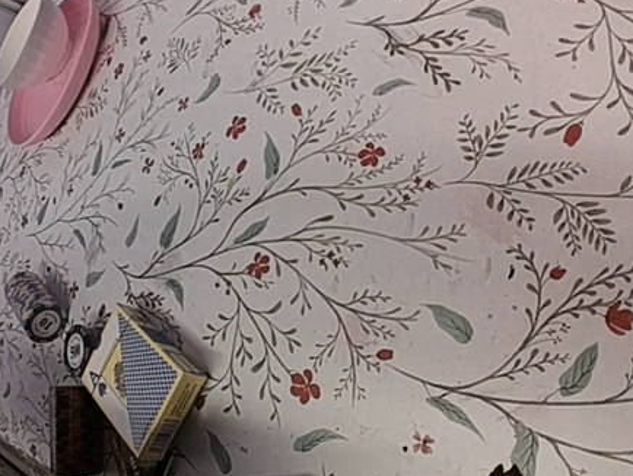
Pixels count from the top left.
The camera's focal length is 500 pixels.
Tell me how far into the scene the surface at <378, 81> sits, measured from the camera. Give it in inches.
Answer:
10
Which one is deeper in the image, the surface at <467, 374> or the surface at <368, 47>?
Answer:
surface at <368, 47>
What is the true 3D distance from the surface at <353, 145> to the surface at <620, 307> (inches)?
Answer:
6
What depth would a depth sensor at the camera report for the surface at <620, 307> (inches)?
Answer:
7
